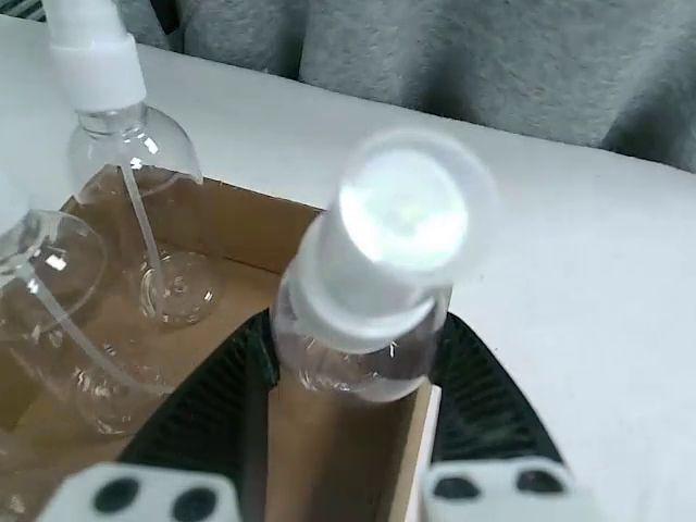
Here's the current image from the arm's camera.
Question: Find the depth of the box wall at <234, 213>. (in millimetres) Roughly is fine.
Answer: 249

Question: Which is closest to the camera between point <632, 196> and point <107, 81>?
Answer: point <107, 81>

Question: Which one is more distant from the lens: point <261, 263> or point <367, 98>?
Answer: point <367, 98>

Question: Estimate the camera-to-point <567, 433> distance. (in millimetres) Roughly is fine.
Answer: 237

